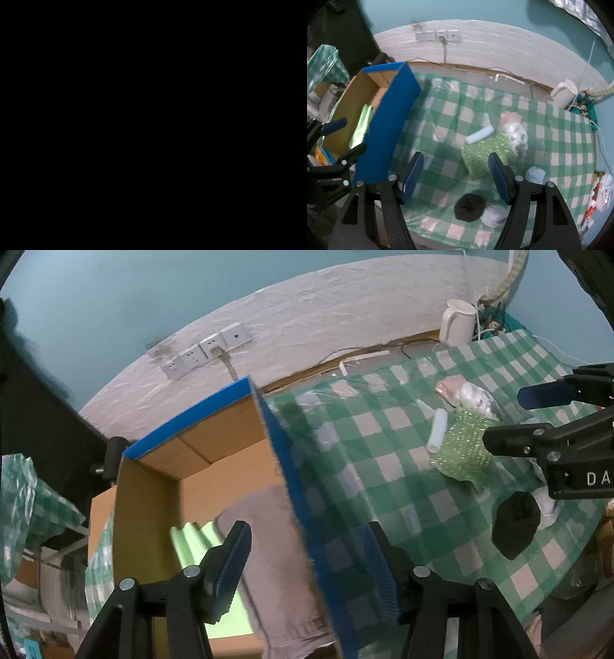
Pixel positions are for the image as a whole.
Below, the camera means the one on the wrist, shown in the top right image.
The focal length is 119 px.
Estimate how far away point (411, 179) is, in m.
0.078
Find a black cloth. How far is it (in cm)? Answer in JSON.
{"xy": [470, 208], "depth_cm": 16.2}
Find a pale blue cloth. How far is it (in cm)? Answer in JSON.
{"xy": [535, 175], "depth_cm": 18.6}
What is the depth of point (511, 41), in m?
0.523
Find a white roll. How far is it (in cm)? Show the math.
Position in the image: (479, 134)
Opposite edges: (466, 142), (493, 127)
Size in pixels = sqrt((493 - 466)^2 + (142 - 127)^2) = 31 px
True size ≈ 7.0 cm
Depth = focal length * true size / size in pixels = 119 * 7.0 / 31 = 26.9 cm
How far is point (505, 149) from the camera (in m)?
0.225
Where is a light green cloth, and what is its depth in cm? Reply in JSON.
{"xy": [360, 123], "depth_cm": 30.6}
